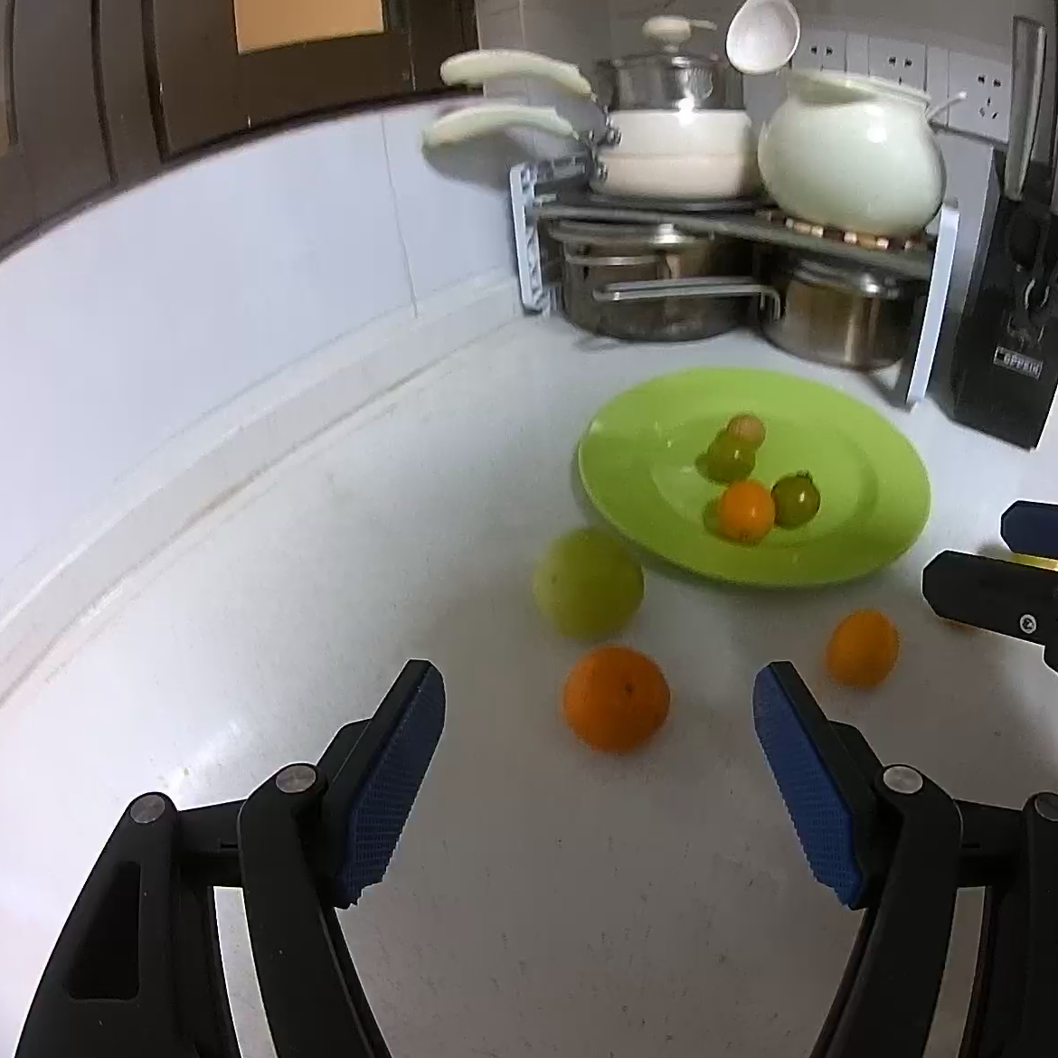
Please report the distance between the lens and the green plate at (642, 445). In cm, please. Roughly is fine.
approx. 36 cm

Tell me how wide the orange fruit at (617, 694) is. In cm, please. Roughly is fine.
approx. 4 cm

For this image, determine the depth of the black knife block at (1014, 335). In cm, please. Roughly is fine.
approx. 32 cm

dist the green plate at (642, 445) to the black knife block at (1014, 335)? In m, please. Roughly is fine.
approx. 0.31 m

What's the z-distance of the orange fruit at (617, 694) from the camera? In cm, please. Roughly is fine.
approx. 20 cm

